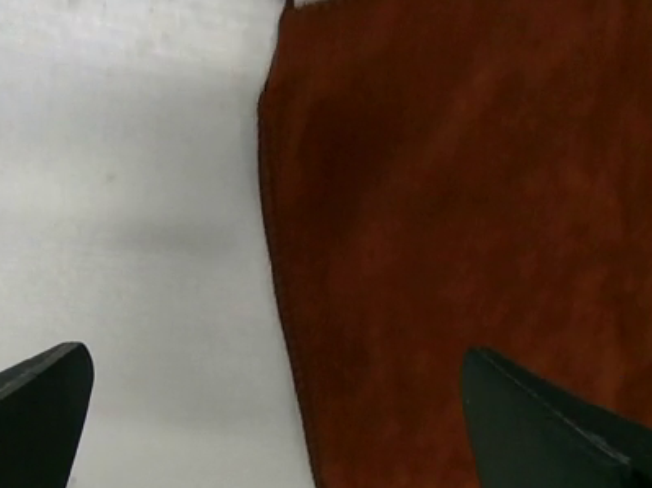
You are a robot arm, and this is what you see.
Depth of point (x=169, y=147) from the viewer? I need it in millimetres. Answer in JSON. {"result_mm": 223}
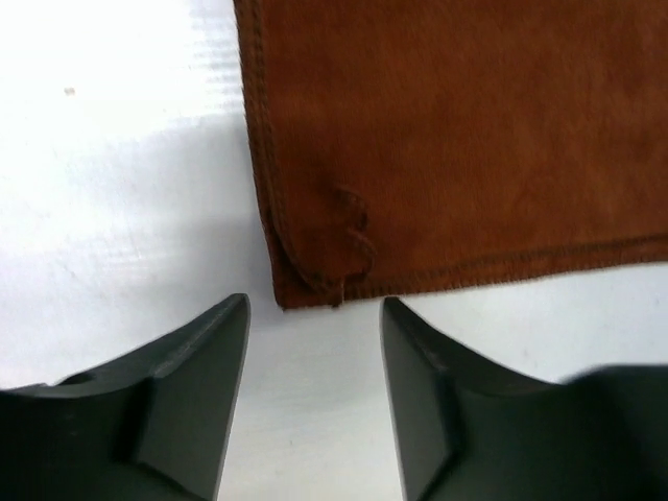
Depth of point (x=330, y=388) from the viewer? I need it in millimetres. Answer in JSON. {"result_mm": 198}
